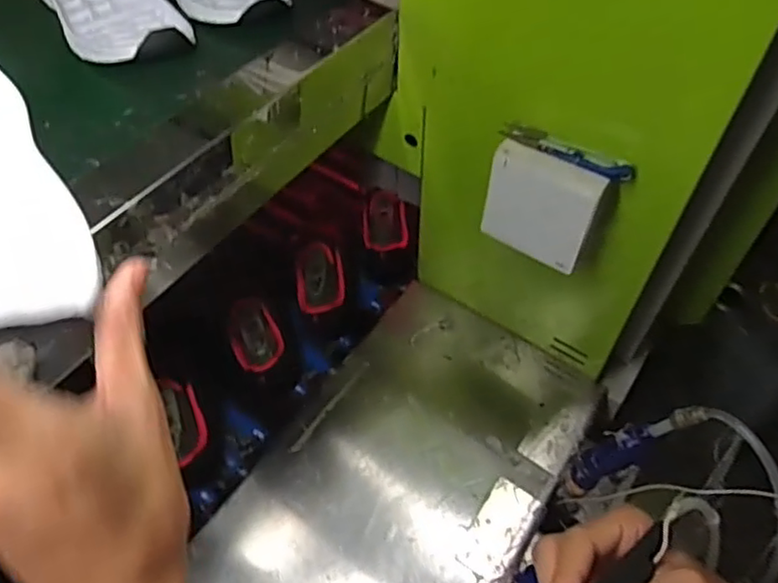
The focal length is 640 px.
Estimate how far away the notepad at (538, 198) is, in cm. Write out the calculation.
Endpoints: (487, 184), (593, 228)
Actual size ≈ 8.9 cm
Apparent size = sqrt((593 - 487)^2 + (228 - 184)^2) = 115 px
Depth = focal length * actual size / apparent size = 640 * 8.9 / 115 = 49.5 cm
